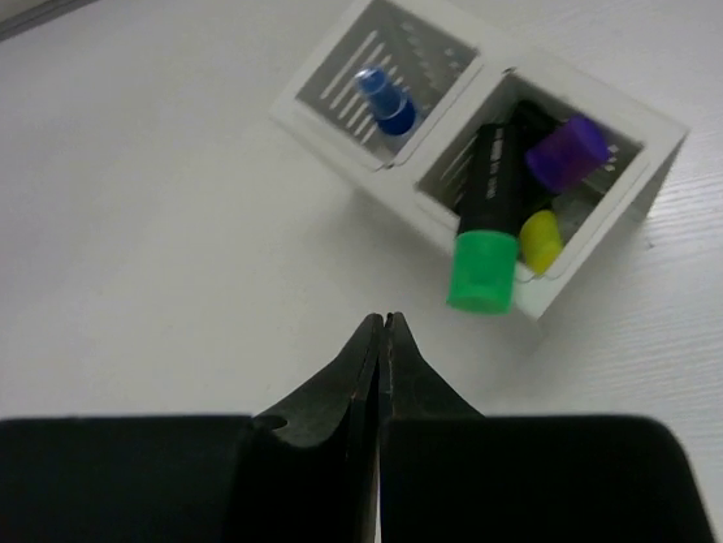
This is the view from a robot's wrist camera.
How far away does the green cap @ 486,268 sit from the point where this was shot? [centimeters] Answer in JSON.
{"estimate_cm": 20.8}

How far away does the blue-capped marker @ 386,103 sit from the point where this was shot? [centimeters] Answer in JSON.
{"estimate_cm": 25.4}

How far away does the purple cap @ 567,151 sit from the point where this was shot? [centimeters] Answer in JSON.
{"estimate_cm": 23.1}

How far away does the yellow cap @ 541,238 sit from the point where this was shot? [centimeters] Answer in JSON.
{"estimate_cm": 23.1}

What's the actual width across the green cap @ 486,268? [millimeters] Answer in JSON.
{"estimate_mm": 25}

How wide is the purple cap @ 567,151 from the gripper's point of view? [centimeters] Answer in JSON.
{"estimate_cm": 3.4}

